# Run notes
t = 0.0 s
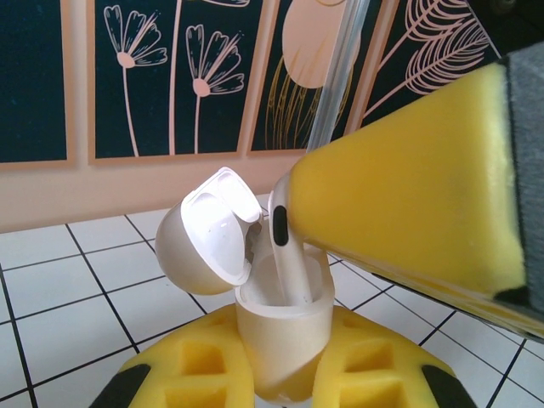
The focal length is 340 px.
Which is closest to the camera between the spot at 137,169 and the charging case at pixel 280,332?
The closer one is the charging case at pixel 280,332.
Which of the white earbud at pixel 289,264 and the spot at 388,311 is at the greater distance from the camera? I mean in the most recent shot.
It's the spot at 388,311.
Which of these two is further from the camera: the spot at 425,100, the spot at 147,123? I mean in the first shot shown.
The spot at 147,123 lies farther out.
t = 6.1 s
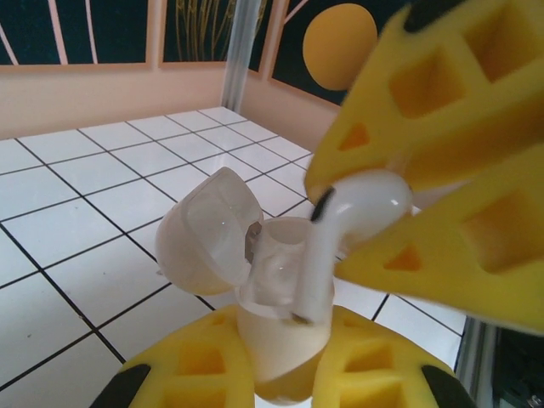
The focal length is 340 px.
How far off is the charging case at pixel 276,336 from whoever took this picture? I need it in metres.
Close to 0.064 m.
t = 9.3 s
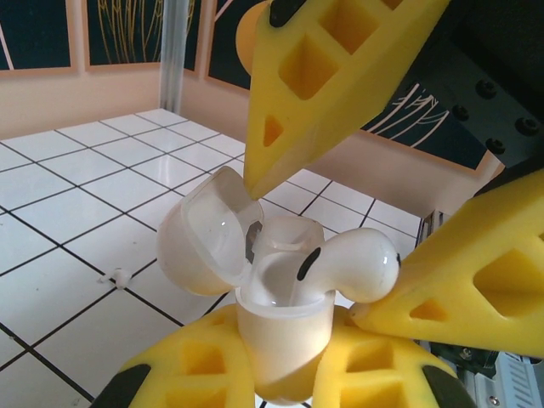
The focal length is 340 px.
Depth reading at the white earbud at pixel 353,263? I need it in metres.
About 0.064 m.
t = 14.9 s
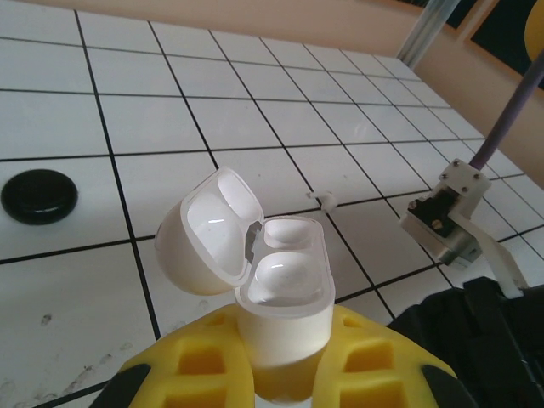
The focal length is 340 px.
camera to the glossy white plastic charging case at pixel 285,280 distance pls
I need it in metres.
I'd estimate 0.076 m.
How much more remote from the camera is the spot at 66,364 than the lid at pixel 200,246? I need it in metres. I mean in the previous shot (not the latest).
0.229 m, approximately.
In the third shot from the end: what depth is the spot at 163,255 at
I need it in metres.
It's about 0.067 m away.
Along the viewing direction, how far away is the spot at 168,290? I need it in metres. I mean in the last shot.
About 0.254 m from the camera.
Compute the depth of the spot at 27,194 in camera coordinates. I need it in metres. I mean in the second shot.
Roughly 0.443 m.
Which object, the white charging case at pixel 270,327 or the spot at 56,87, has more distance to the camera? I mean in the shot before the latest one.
The spot at 56,87.
